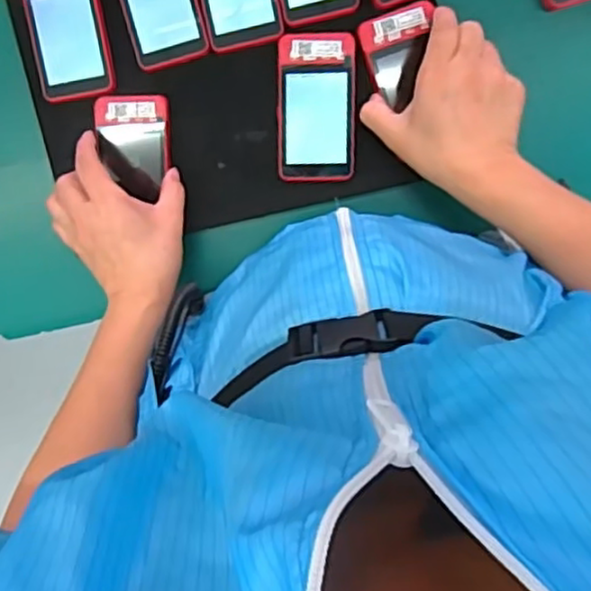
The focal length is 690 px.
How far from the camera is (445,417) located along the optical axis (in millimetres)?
246

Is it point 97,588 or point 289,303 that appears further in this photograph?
point 289,303

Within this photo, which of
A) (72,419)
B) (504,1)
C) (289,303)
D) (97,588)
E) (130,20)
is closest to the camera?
(97,588)

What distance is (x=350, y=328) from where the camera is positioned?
1.256ft

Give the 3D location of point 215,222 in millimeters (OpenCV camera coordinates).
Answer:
(-74, -68, 607)

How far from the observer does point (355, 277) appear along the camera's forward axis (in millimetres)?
405

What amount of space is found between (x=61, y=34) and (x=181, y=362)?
0.970ft

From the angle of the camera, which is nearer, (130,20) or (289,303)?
(289,303)

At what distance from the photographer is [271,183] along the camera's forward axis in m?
0.592

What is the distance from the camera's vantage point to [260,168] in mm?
588

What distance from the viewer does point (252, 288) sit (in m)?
0.446

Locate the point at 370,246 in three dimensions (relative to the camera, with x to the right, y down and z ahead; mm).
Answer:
(42, -32, 421)

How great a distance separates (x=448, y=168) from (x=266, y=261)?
155 mm

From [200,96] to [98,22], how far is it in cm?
10.6

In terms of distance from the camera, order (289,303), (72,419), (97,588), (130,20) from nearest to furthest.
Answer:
1. (97,588)
2. (289,303)
3. (72,419)
4. (130,20)

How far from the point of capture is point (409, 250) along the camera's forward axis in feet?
1.385

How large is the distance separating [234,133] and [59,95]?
15.5 centimetres

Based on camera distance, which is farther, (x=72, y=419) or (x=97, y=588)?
(x=72, y=419)

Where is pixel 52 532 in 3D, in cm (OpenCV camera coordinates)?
(-9.1, 8.6, 25.8)

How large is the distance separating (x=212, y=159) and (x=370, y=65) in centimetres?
15.4

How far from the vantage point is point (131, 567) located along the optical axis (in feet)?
0.857

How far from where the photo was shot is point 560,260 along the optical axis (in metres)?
0.476

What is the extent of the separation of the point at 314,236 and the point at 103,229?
170mm
